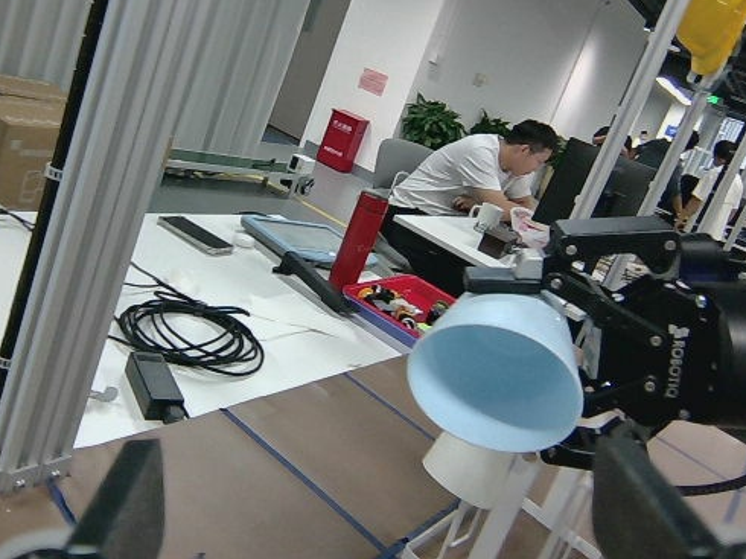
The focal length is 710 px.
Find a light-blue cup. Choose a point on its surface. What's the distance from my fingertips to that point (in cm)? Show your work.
Where the fingertips would meet: pixel (385, 451), depth ≈ 16.0 cm
Light-blue cup: pixel (495, 369), depth ≈ 41.1 cm
Ahead = object depth − fingertip depth = 41.1 − 16.0 = 25.1 cm
Right of the fingertips ≈ 8.3 cm
Down from the fingertips ≈ 4.2 cm
Total distance = √(ahead² + right² + down²) = √(25.1² + 8.3² + 4.2²) = 26.8 cm
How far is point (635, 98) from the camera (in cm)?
138.9
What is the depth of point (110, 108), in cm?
48.0
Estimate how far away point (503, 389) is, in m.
0.406
